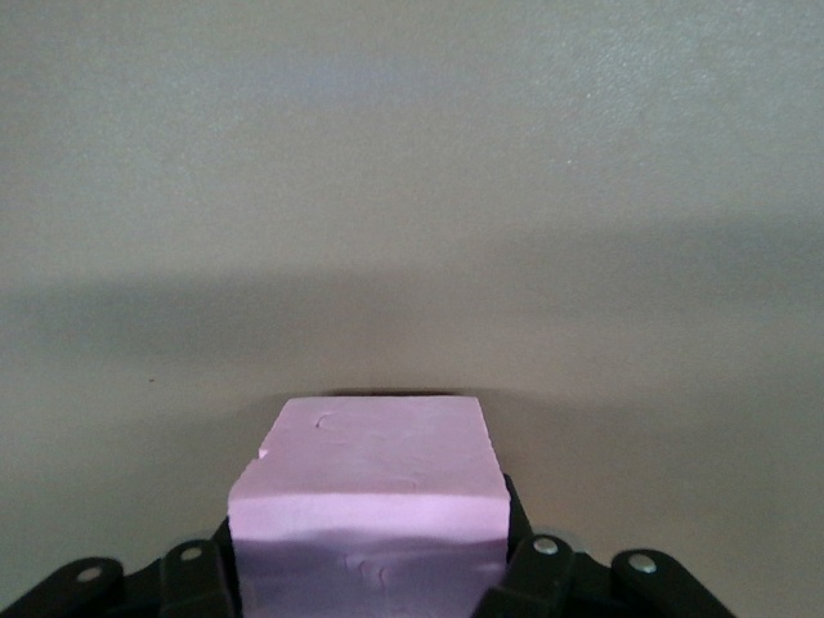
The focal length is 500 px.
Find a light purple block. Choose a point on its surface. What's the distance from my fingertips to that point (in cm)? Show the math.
Where the fingertips would meet: pixel (382, 492), depth ≈ 16.4 cm
Light purple block: pixel (370, 509), depth ≈ 10.9 cm
Forward = object depth - fingertip depth = 10.9 - 16.4 = -5.5 cm
Right of the fingertips ≈ 0.1 cm
Down from the fingertips ≈ -1.6 cm
Distance = √(forward² + right² + down²) = √((-5.5)² + 0.1² + (-1.6)²) = 5.7 cm
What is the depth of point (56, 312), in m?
0.176
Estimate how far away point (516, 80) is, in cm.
15.4
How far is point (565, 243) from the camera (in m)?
0.166
